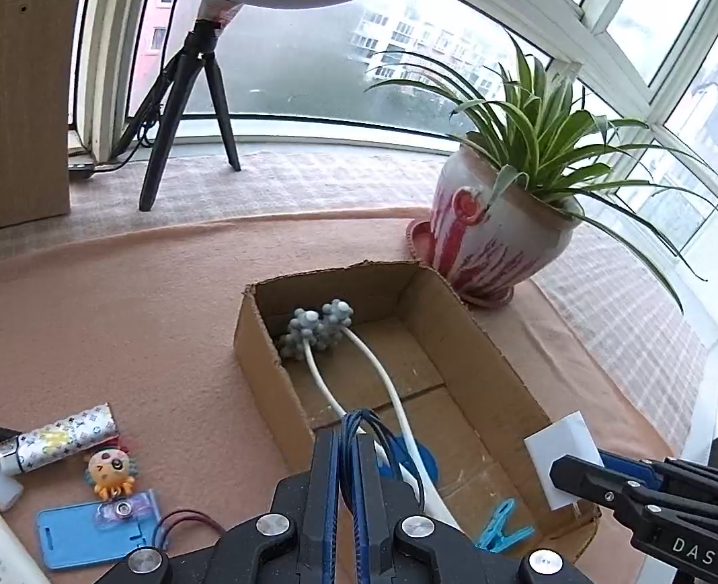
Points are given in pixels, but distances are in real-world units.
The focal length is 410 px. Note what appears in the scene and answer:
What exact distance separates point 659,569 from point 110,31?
31.38 inches

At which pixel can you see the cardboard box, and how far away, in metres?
(274, 387), 0.234 metres

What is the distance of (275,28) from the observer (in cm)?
46.6

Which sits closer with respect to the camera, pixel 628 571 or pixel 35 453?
pixel 35 453

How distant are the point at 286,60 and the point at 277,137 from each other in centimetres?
11.7

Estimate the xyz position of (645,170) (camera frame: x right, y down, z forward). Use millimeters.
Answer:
(1115, -503, 1288)

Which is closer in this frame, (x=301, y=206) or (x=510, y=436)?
(x=510, y=436)

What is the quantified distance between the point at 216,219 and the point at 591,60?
93.0cm

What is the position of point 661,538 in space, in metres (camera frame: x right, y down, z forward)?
(0.117, 0.088, 0.104)

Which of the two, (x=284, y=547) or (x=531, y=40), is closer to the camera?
(x=284, y=547)

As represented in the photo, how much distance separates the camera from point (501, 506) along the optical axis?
0.886 feet

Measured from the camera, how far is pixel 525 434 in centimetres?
28.7

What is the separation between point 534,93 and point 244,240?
308 mm

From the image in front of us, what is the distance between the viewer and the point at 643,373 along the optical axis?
1.747 feet

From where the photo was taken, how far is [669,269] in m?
1.213

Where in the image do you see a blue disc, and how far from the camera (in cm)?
(428,457), 26.9 cm

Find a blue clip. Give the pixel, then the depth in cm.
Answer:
(495, 527), 24.9 cm

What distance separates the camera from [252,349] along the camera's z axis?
0.836ft

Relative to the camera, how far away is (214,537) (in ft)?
0.642

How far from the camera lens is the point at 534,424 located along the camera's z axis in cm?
28.2
